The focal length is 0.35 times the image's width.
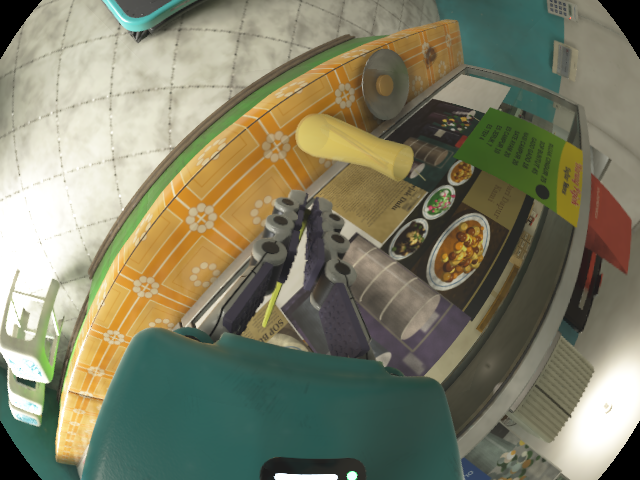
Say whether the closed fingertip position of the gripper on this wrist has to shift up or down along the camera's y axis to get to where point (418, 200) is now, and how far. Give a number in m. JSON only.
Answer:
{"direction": "up", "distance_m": 0.057}

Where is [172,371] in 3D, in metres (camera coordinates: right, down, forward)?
(-0.027, 0.024, 0.029)

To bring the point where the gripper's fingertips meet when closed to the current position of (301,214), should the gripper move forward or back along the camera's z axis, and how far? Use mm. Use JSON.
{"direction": "back", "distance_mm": 22}

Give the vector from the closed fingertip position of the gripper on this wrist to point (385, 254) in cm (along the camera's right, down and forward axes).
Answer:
(11.4, 3.8, 19.5)

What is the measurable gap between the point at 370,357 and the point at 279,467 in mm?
56

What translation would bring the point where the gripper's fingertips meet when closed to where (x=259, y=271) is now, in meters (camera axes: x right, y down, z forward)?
(-0.013, 0.026, -0.069)

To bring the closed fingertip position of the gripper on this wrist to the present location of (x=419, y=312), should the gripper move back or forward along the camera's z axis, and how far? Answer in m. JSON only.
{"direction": "forward", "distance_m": 0.128}

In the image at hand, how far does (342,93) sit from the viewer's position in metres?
0.412

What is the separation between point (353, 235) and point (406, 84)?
47.2cm

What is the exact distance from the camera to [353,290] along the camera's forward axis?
1.096 feet

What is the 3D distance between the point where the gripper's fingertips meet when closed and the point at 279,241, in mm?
51

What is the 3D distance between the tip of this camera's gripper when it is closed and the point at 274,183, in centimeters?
32.2

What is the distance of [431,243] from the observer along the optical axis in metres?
0.321

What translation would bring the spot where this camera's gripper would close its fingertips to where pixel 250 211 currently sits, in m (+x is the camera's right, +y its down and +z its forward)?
(-0.135, -0.045, 0.293)

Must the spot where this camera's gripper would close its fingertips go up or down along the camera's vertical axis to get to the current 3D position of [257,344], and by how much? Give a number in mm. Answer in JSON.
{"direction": "down", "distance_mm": 39}

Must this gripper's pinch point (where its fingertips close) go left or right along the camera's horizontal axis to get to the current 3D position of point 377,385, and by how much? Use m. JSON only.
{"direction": "right", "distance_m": 0.023}

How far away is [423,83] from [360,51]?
28.6 centimetres

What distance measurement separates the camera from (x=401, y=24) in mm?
1095

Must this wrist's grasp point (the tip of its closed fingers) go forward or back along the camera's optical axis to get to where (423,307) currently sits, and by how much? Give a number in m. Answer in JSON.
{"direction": "forward", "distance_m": 0.129}

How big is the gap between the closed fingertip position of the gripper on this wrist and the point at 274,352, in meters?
0.110
